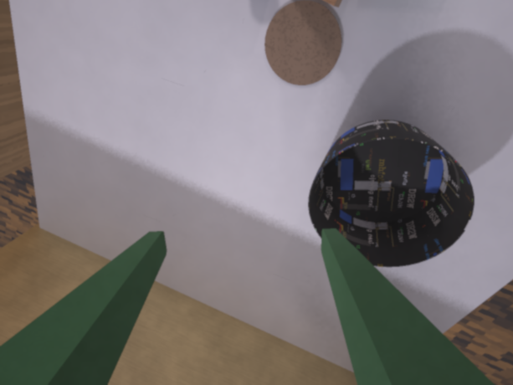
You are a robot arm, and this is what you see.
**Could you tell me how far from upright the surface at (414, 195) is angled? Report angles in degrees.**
about 90 deg

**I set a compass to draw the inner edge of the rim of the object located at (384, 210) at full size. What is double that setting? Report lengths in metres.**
about 0.17 m

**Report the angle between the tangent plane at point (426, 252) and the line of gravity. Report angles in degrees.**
about 4 deg

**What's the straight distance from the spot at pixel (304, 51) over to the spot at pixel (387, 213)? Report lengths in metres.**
about 0.25 m

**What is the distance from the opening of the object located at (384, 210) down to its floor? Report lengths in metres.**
about 0.08 m

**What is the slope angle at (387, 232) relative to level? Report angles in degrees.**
about 83 deg

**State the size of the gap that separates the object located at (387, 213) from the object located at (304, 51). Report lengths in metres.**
about 0.07 m

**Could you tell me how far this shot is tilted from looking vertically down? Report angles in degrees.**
about 35 deg

